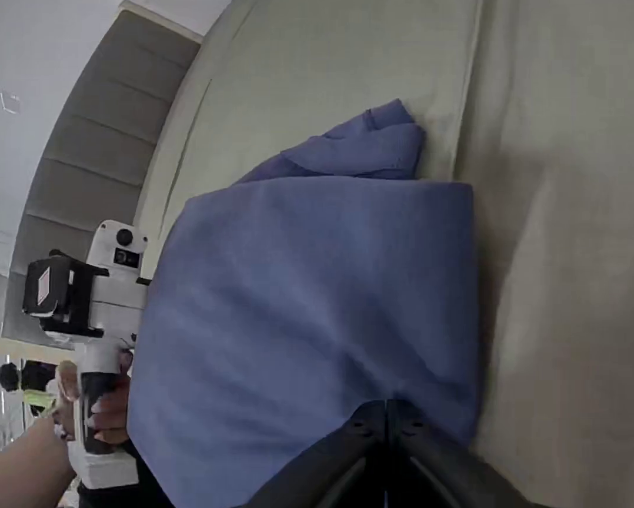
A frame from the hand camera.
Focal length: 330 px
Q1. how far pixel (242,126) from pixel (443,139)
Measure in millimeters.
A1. 231 millimeters

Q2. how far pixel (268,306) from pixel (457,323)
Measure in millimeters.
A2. 75 millimeters

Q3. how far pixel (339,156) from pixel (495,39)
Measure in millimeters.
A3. 86 millimeters

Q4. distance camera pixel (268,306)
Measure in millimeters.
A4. 135 millimeters

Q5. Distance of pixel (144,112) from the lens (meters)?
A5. 0.96 meters

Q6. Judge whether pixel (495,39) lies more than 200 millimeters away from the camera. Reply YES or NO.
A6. NO

